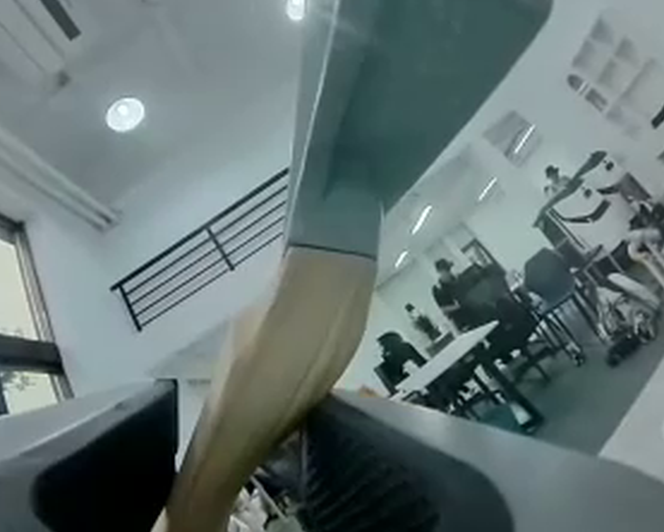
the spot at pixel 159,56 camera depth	170 inches
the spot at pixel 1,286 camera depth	108 inches
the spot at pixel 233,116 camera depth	214 inches
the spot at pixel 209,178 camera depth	198 inches
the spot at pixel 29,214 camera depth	133 inches
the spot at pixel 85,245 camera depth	171 inches
